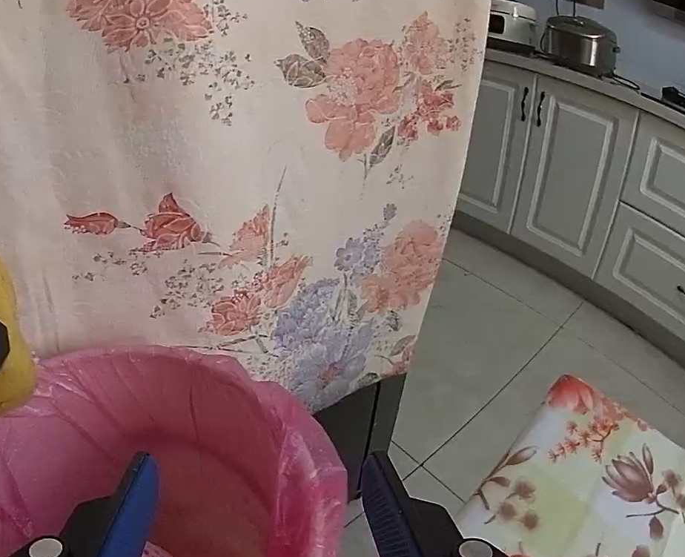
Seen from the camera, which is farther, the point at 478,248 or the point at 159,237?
the point at 478,248

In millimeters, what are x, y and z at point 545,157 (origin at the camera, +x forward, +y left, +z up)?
(1508, -742, 452)

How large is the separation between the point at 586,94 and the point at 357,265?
4.301 ft

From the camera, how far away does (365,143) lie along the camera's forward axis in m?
0.408

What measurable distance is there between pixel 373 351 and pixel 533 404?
80.8cm

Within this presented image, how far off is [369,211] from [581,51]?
56.94 inches

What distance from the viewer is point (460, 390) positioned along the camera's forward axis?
1.189 m

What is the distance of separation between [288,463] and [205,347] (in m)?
0.181

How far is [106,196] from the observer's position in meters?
0.264

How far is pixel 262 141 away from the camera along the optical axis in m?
0.323

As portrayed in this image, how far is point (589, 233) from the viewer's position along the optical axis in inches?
58.03

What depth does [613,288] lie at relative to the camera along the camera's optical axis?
1.460 m

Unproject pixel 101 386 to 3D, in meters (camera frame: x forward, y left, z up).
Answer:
(0.264, 0.157, -0.068)

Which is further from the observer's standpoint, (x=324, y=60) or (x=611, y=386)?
(x=611, y=386)

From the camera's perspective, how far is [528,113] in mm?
1488

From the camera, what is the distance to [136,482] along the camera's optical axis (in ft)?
0.298

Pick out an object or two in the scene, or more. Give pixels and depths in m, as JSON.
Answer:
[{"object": "pink bin", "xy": [308, 455], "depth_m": 0.203}, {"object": "floral drape", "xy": [108, 84], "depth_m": 0.230}]

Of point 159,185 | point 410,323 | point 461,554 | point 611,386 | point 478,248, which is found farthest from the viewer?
point 478,248
